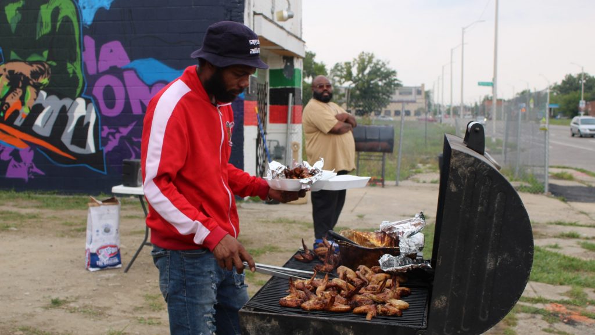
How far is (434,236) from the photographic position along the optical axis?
10.8 ft

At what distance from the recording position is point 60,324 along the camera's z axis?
500 cm

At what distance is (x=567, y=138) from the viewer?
132 feet

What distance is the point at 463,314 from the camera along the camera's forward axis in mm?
2623

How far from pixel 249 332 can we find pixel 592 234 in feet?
25.1

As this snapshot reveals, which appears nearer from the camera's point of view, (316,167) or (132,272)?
(316,167)

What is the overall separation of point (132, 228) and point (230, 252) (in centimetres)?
648

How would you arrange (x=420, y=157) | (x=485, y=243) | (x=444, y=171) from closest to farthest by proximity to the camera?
(x=485, y=243) → (x=444, y=171) → (x=420, y=157)

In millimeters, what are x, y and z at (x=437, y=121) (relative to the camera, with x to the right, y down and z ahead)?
(16219, -5395, 69438)

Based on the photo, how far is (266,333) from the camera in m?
2.66

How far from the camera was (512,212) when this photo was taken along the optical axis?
8.41ft

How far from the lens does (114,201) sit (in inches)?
262

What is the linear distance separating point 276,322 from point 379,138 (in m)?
10.2

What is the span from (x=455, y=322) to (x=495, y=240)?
0.41 metres

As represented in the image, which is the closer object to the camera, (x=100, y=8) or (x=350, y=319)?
(x=350, y=319)

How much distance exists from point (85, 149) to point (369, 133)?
5783mm

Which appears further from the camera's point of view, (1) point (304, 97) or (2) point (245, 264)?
(1) point (304, 97)

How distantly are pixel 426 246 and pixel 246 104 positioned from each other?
15.5 ft

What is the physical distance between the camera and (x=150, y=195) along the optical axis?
2.67 meters

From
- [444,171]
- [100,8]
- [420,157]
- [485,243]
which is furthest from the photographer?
[420,157]

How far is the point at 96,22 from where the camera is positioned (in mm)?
11375

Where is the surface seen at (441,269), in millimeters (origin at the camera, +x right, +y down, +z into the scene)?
(631, 444, 2615)

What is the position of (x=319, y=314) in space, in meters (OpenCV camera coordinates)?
(0.10, 0.66, 2.68)
